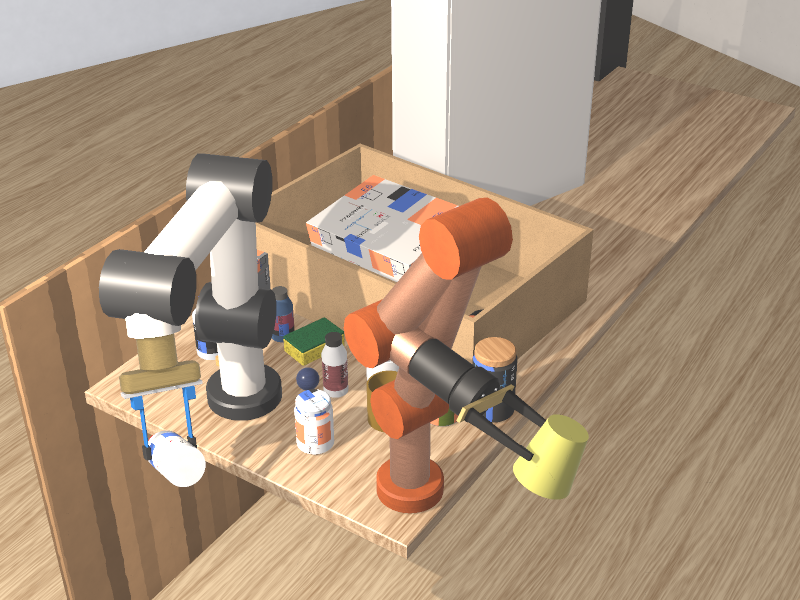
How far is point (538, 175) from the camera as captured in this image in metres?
2.694

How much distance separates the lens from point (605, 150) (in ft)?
9.687

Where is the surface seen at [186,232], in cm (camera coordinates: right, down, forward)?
(-32.8, -10.4, 180.8)

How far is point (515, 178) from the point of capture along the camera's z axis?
2652 mm

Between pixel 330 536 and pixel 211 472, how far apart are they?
36.3cm

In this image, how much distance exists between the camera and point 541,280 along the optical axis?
2204 mm

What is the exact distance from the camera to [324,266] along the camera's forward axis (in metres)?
2.246

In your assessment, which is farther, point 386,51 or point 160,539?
point 386,51

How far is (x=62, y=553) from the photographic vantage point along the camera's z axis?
2537mm

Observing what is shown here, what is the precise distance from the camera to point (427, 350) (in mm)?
1644

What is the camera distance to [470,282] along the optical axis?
1.591 m

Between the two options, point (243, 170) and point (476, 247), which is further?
point (243, 170)

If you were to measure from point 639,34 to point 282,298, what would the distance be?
161.37 inches

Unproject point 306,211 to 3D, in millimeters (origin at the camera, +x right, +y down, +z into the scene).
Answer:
(-201, -191, 2537)

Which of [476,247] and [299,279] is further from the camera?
[299,279]

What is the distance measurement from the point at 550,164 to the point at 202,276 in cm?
83.2

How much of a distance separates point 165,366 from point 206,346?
457 millimetres
